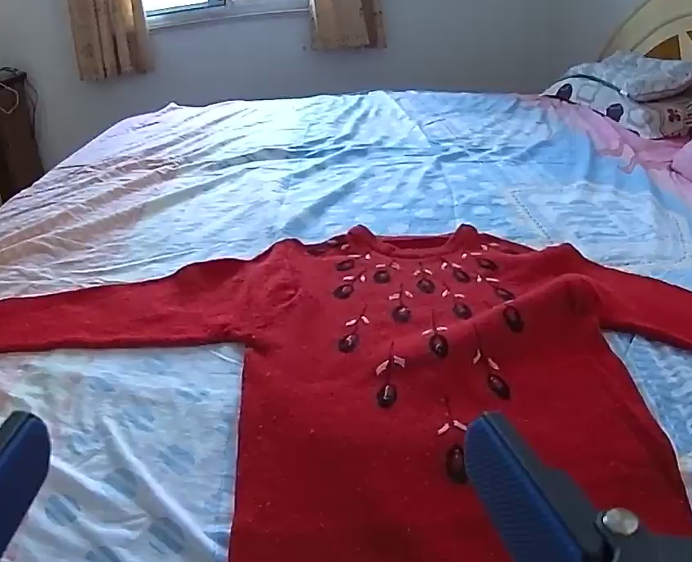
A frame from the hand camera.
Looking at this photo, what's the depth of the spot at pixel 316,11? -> Roughly 2.047 m.
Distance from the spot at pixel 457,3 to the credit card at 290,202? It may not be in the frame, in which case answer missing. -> missing
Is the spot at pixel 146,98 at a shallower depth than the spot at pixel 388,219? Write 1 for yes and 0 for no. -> 0
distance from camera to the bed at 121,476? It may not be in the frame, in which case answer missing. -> That's 0.326 m.
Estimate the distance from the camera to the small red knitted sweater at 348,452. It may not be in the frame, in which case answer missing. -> I'd estimate 0.353 m.
